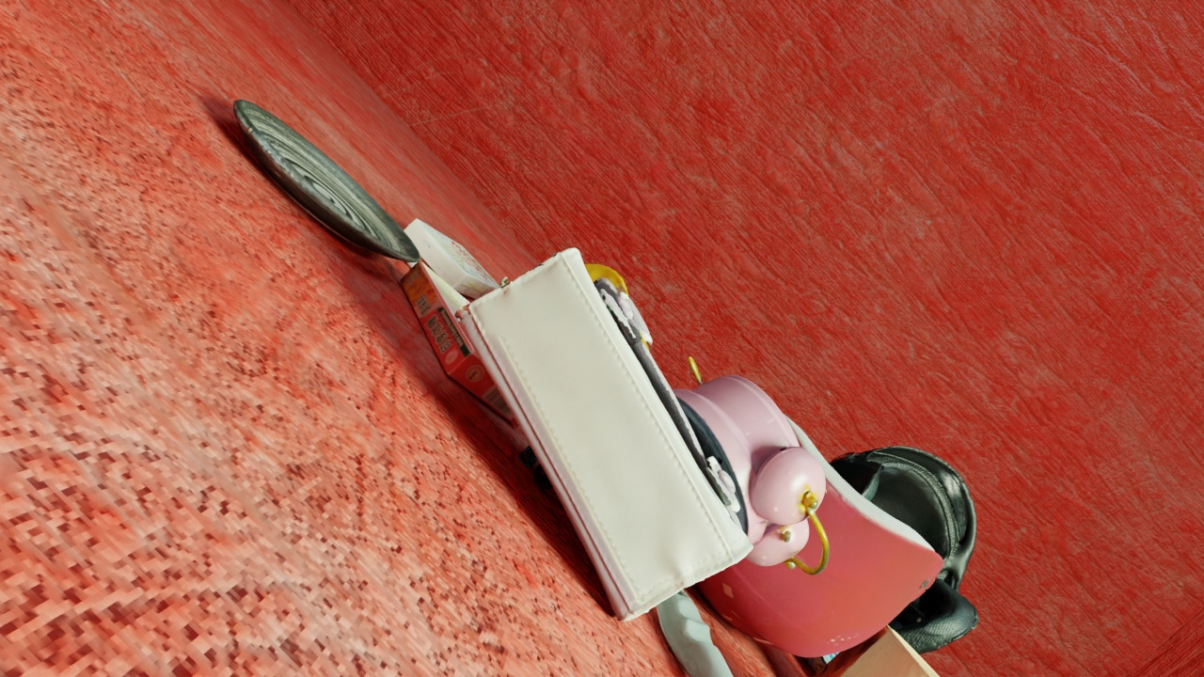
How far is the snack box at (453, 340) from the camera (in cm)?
67.2
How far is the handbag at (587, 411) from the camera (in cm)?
53.3
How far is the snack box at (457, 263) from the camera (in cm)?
96.9
